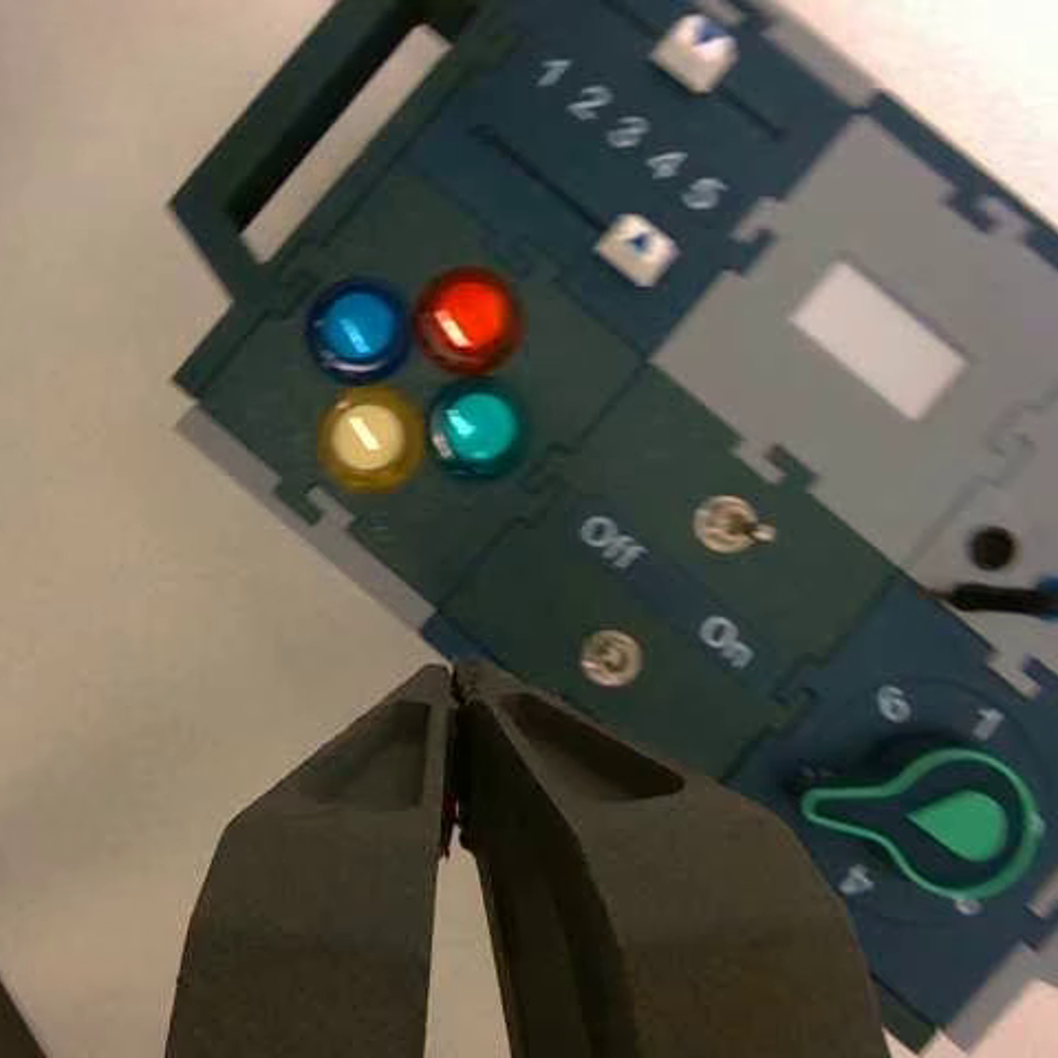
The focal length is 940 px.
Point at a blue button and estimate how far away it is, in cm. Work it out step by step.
Pixel: (355, 327)
Opposite edges: (309, 330), (406, 330)
Size in the image = 406 - 309 = 97 px
Real size: about 2.9 cm
Depth = focal length * real size / size in the image = 940 * 2.9 / 97 = 28.1 cm
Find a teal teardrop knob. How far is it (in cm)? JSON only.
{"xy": [937, 816], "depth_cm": 26.0}
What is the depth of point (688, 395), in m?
0.285
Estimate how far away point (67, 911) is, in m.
0.382
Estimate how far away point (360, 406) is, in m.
0.281
